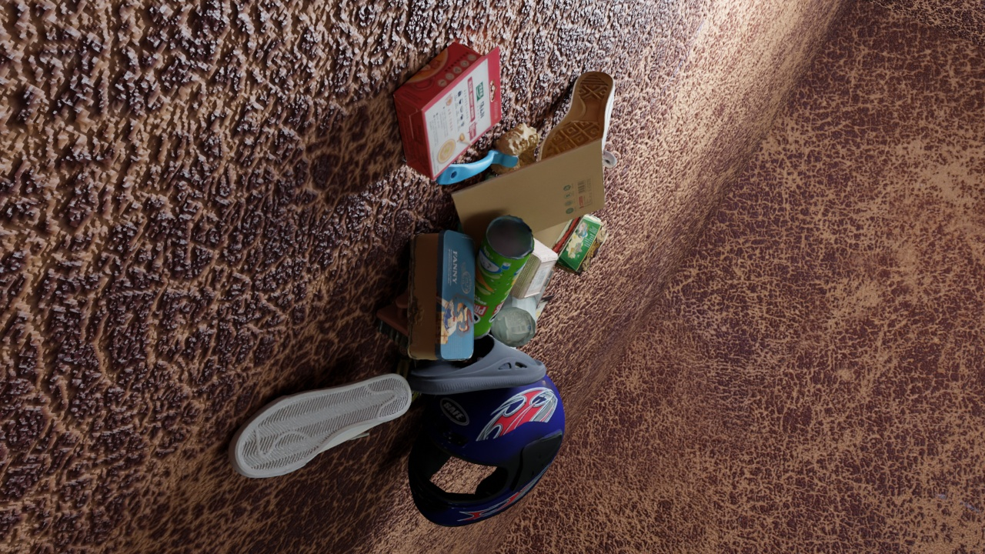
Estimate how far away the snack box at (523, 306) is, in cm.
141.6
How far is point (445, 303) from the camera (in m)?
0.908
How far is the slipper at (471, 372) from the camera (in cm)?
111.1
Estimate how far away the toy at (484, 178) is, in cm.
101.1
